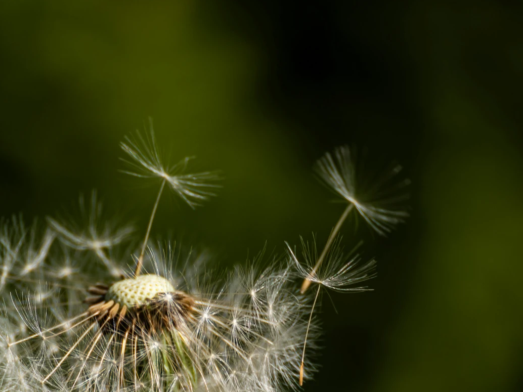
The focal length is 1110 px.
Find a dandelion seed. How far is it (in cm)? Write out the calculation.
Location: (327, 277)
Edge pixels: (297, 383), (338, 248)
Size in the image = sqrt((338 - 297)**2 + (383 - 248)**2) = 141 px
Actual size ~ 1.7 cm
Distance = focal length * actual size / size in the image = 1110 * 1.7 / 141 = 13.4 cm
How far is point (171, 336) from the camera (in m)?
0.122
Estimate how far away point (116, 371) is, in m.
0.125
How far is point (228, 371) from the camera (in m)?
0.132
